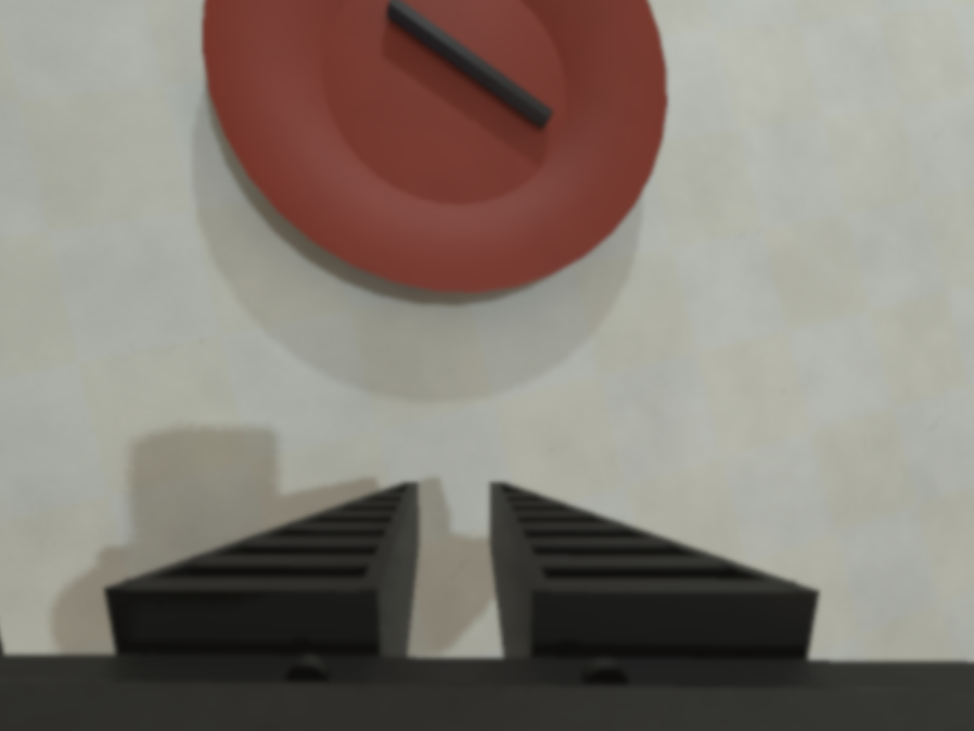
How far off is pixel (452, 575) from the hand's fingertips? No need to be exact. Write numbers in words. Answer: Five centimetres.
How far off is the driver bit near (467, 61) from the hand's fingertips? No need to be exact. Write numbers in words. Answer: Sixteen centimetres.
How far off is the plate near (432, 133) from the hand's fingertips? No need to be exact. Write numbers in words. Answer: Thirteen centimetres.
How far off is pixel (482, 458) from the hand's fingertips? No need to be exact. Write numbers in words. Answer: Four centimetres.
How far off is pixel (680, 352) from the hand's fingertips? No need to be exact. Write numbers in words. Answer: Twelve centimetres.
